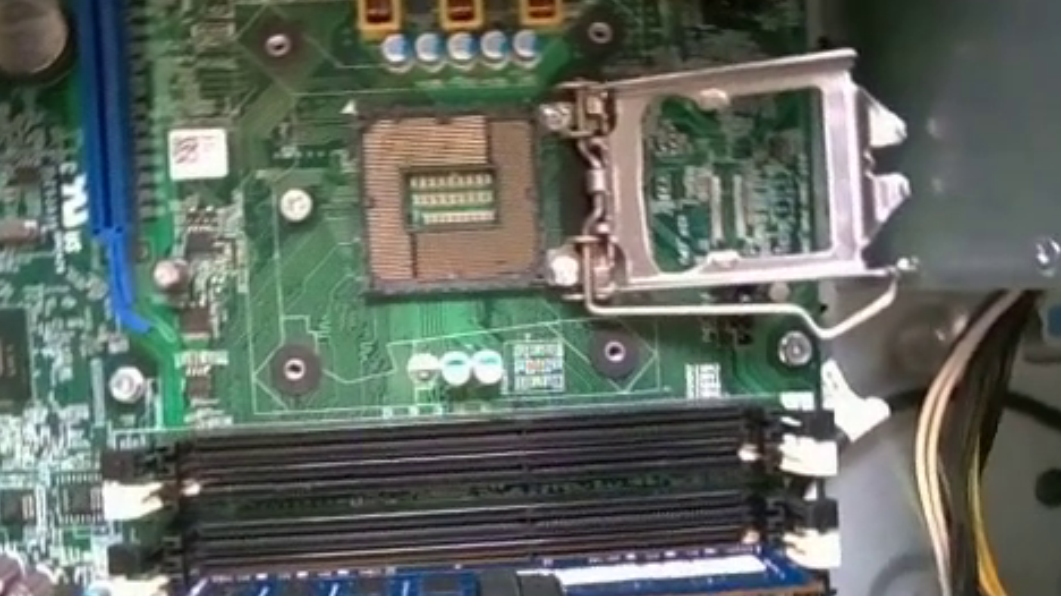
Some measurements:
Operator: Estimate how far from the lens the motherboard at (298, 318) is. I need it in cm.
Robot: 21.0 cm
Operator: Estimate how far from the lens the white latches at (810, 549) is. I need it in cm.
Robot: 19.7 cm
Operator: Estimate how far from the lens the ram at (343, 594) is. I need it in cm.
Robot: 19.4 cm
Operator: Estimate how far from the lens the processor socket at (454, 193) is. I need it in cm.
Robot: 20.9 cm
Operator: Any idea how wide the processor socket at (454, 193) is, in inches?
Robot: 1.6 in
